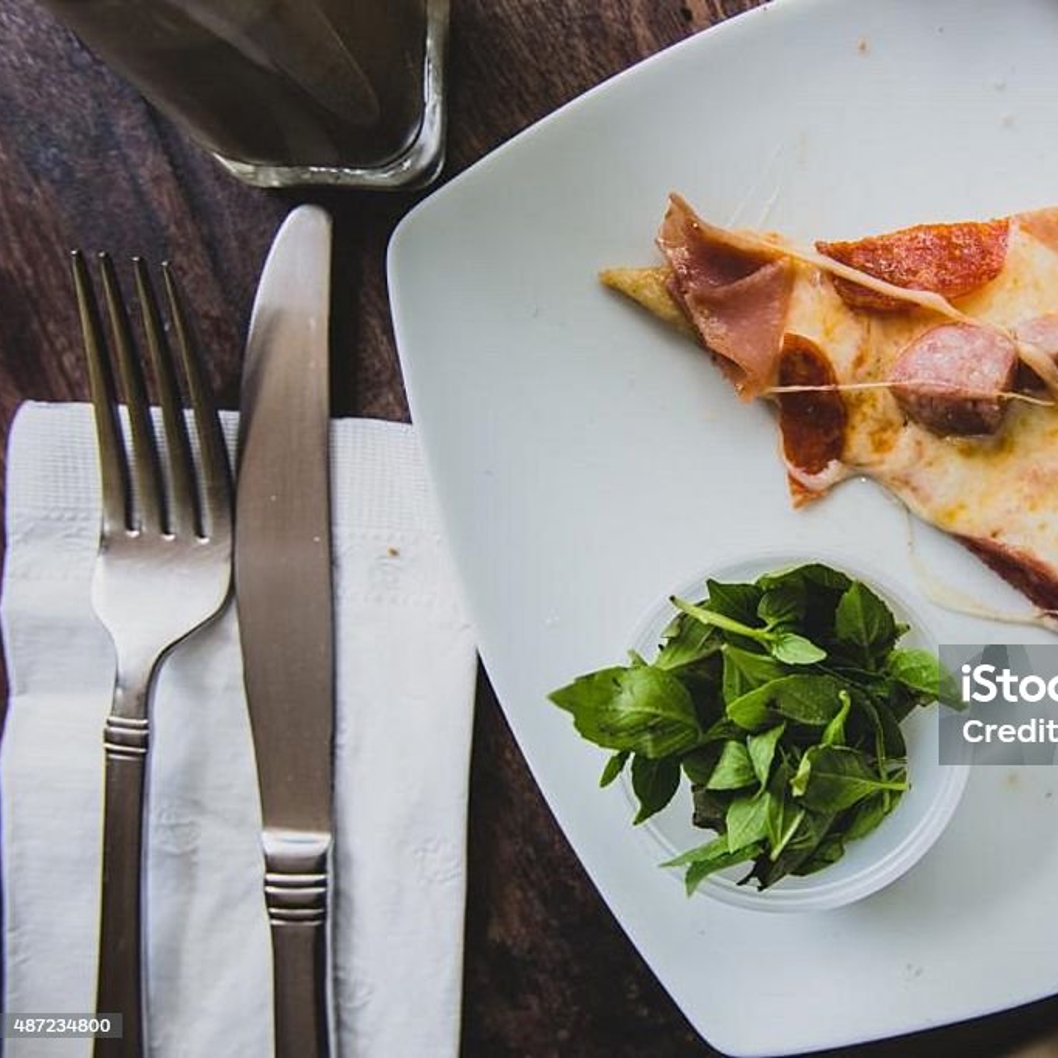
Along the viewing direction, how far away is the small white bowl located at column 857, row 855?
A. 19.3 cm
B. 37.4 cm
B.

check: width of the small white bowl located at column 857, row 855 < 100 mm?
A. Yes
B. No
A.

